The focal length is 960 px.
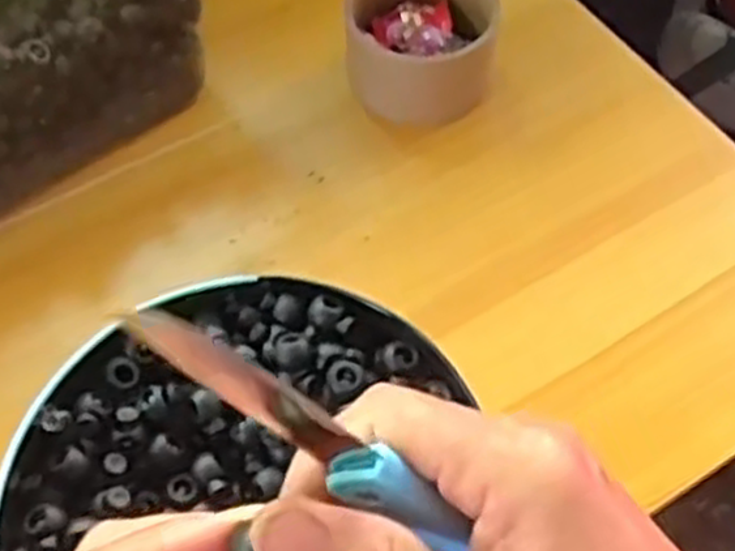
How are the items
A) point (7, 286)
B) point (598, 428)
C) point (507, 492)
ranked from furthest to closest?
point (7, 286) → point (598, 428) → point (507, 492)

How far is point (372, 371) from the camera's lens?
15.45 inches

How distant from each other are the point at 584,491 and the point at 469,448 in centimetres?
2.9

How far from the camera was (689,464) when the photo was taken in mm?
433

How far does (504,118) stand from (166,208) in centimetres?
19.1

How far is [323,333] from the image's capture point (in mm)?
395

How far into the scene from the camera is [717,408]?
44.7cm

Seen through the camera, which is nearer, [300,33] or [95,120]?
[95,120]

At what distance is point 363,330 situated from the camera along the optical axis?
393 millimetres

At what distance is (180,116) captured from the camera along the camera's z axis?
0.546 metres

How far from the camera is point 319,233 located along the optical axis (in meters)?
0.500

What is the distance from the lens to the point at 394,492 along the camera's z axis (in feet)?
0.774

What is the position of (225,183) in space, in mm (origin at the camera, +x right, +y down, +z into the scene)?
(-77, -50, 522)

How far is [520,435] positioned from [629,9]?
120.6 cm

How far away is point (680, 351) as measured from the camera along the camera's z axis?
462 millimetres

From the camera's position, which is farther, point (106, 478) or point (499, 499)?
point (106, 478)

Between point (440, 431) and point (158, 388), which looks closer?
point (440, 431)

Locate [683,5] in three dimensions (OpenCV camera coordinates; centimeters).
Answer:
(41.0, -35.0, 124.5)

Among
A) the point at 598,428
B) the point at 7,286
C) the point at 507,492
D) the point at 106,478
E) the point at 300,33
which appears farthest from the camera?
the point at 300,33

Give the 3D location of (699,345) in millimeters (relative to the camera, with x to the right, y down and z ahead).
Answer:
(160, 34, 463)

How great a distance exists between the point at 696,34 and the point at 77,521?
988 mm

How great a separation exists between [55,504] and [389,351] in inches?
5.56

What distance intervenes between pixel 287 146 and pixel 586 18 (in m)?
0.195
